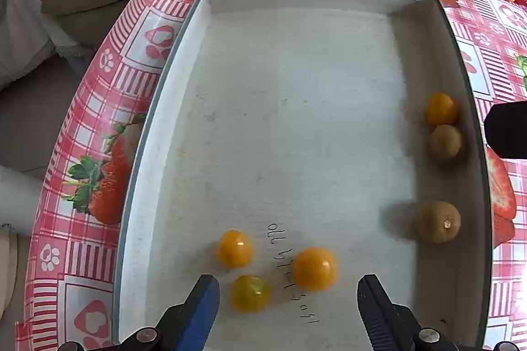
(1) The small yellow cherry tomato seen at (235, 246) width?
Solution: 0.8in
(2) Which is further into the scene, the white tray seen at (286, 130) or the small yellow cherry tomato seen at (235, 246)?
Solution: the white tray
